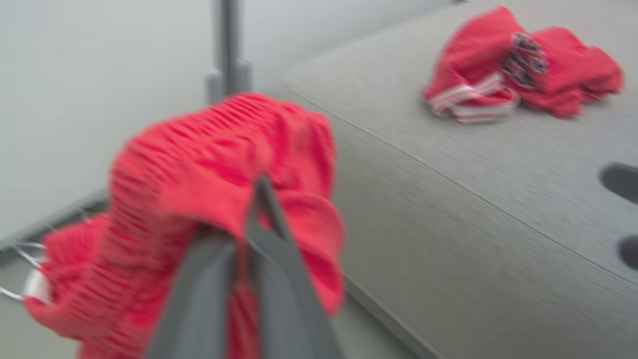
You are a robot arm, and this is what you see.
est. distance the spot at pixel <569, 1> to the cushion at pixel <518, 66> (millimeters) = 609
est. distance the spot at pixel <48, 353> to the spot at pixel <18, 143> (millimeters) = 332
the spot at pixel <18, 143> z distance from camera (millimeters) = 503
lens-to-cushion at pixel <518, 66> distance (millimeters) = 440
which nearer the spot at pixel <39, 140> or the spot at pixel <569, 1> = spot at pixel <39, 140>
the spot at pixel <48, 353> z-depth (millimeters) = 519
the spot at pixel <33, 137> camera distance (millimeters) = 517
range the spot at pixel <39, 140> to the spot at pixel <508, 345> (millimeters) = 681
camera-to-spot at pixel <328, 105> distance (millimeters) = 501
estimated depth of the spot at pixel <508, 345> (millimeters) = 408
